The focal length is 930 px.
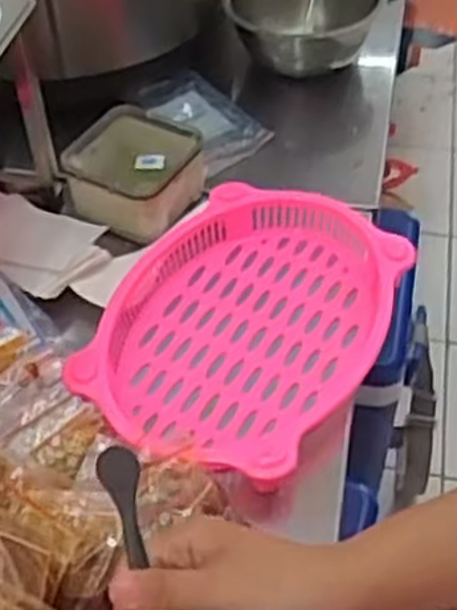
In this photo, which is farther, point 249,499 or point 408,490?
point 408,490

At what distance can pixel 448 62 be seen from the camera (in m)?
2.317

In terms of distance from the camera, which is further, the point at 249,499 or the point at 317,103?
the point at 317,103

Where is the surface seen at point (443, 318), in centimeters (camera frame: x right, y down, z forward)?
(42.1, 2.3, 185.6)

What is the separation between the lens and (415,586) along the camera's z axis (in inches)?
18.87

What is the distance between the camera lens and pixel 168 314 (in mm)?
782

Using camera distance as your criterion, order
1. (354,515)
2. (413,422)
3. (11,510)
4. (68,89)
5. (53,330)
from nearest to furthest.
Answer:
1. (11,510)
2. (53,330)
3. (68,89)
4. (354,515)
5. (413,422)

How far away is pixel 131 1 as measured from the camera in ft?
3.370

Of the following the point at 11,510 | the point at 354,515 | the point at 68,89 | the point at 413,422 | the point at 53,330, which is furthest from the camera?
the point at 413,422

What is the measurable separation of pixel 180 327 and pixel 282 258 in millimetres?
115

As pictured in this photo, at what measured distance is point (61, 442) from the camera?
640 mm

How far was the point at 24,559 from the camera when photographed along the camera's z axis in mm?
570

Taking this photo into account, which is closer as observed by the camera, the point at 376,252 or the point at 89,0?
the point at 376,252

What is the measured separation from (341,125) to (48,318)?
421 mm

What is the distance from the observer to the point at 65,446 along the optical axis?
63.9 cm

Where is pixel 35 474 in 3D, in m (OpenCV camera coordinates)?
(-0.122, 0.106, 0.596)

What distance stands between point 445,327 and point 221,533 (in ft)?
4.690

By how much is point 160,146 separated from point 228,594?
1.632 ft

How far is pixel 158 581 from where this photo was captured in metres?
0.477

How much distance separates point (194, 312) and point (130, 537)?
0.305 m

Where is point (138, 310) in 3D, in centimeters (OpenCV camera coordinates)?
(-7.5, 0.4, 78.1)

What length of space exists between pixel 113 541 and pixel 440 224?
61.77 inches

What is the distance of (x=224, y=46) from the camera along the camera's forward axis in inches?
41.49
